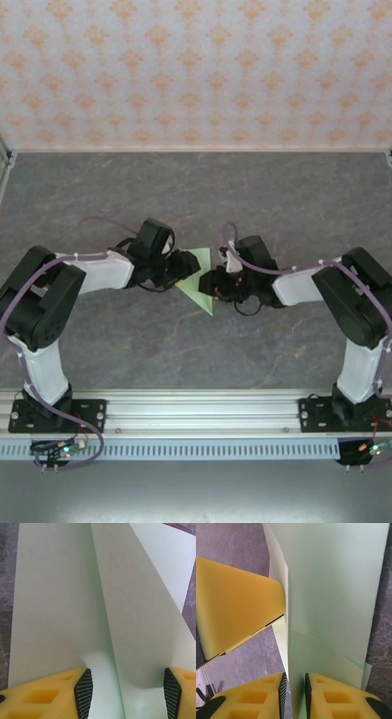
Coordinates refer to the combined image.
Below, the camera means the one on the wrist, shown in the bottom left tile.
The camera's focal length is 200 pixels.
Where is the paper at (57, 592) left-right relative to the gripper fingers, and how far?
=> Left 2.7 centimetres.
